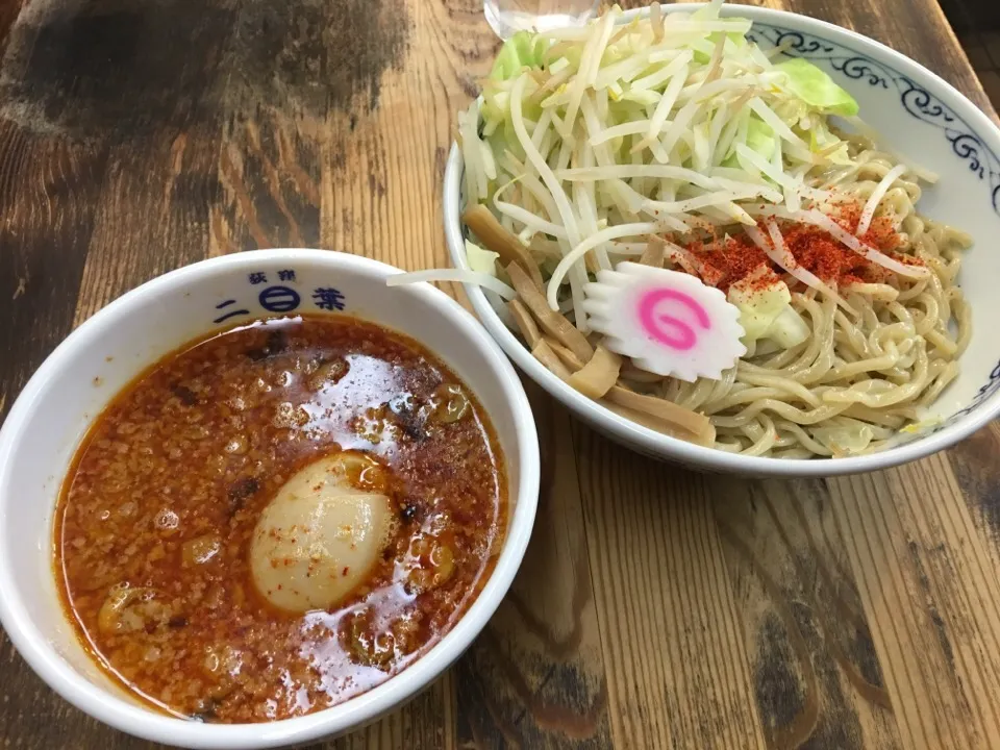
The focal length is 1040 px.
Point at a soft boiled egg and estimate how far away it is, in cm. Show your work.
Pixel: (321, 532)
Endpoints: (271, 603), (373, 459)
Size in pixels = √((373 − 271)² + (603 − 459)²) = 176 px
Actual size ≈ 4.9 cm
Distance from the camera = focal length × actual size ÷ size in pixels = 1040 × 4.9 ÷ 176 = 29.0 cm
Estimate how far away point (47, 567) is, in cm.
28.2
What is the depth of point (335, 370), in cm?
32.1
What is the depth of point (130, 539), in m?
0.290
